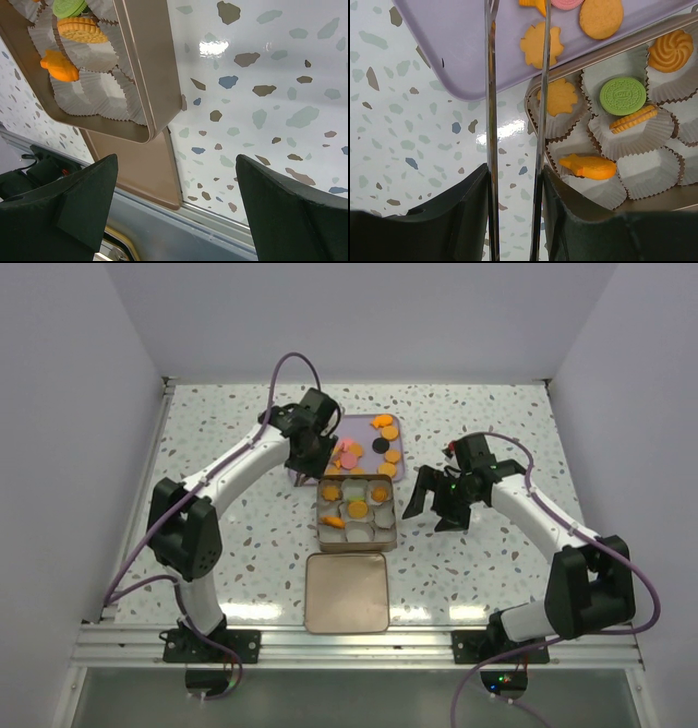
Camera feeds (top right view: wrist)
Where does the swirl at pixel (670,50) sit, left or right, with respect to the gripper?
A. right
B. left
A. right
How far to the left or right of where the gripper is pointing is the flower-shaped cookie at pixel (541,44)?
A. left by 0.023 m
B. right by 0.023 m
B. right by 0.023 m
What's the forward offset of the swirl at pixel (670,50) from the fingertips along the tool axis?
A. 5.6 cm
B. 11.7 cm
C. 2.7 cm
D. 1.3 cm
B. 11.7 cm
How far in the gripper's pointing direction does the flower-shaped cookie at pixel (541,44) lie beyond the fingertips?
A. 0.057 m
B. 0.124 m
B. 0.124 m
